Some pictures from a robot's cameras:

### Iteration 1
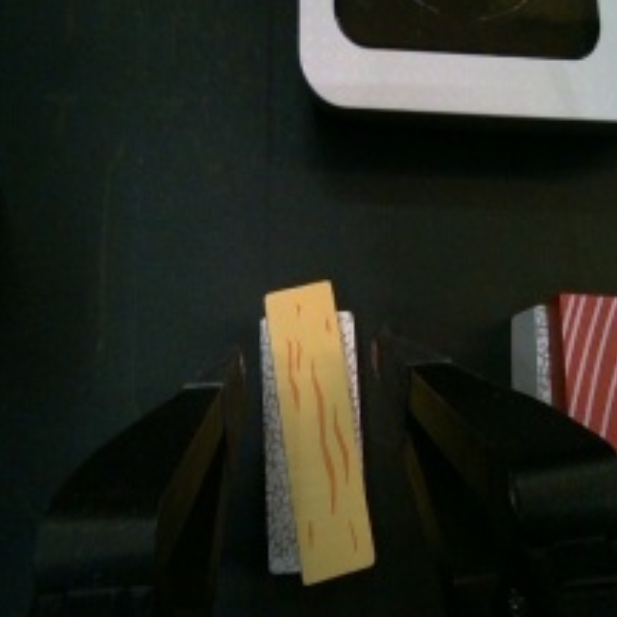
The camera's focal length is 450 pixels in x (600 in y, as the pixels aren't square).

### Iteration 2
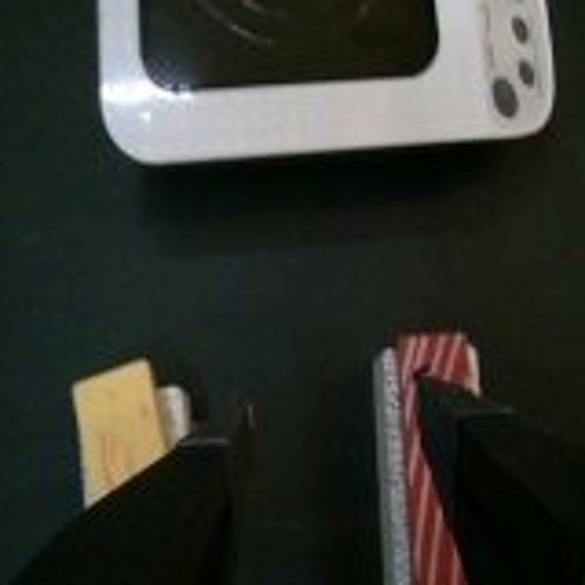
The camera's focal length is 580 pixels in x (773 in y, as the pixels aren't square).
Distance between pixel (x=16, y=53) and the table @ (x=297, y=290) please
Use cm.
13.2
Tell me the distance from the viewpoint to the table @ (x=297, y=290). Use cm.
22.2
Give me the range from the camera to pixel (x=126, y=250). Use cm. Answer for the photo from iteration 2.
22.3
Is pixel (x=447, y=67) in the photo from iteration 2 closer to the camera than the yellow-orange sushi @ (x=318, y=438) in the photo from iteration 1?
no
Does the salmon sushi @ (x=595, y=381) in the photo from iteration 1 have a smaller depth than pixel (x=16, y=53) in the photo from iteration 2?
yes
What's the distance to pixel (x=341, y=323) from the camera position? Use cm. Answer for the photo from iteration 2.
22.0
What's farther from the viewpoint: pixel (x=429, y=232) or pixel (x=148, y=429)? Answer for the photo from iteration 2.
pixel (x=429, y=232)
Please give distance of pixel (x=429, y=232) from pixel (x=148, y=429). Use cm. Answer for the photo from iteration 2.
12.0
